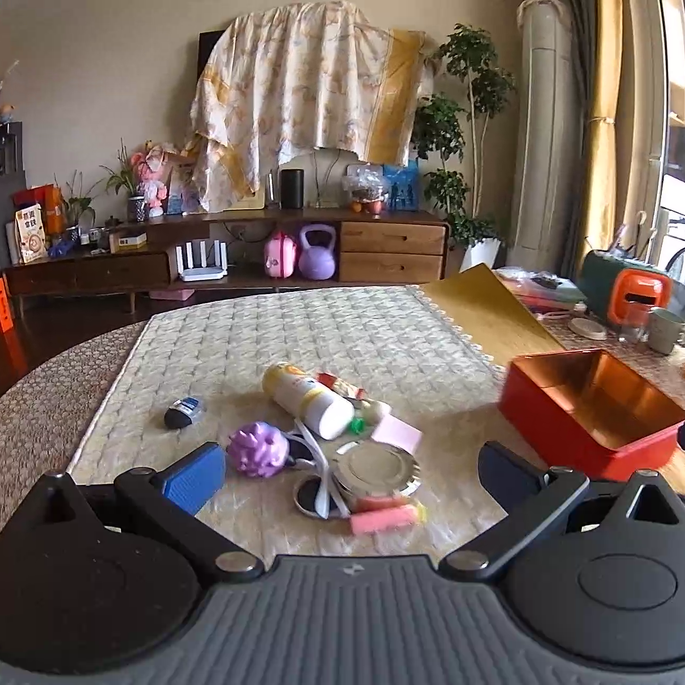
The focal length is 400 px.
Is this statement false or true: the pink tube is not to the left of the purple spiky toy?
Options: false | true
true
Looking through the back of a transparency of this image, is the purple spiky toy on the right or left of the pink tube?
Options: right | left
right
